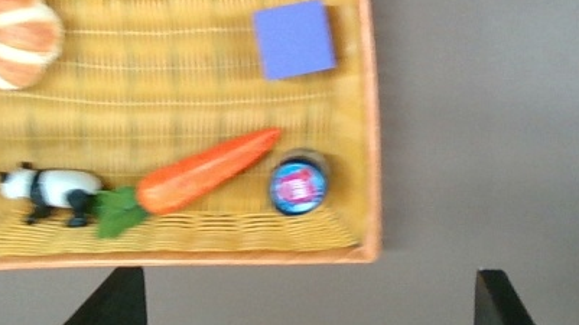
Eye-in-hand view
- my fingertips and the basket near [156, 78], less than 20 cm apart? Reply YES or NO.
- NO
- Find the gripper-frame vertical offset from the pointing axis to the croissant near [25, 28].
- up 8.9 cm
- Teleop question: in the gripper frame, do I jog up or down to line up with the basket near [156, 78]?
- up
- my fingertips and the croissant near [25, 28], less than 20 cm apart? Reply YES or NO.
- NO
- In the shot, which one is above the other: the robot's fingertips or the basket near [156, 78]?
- the basket near [156, 78]
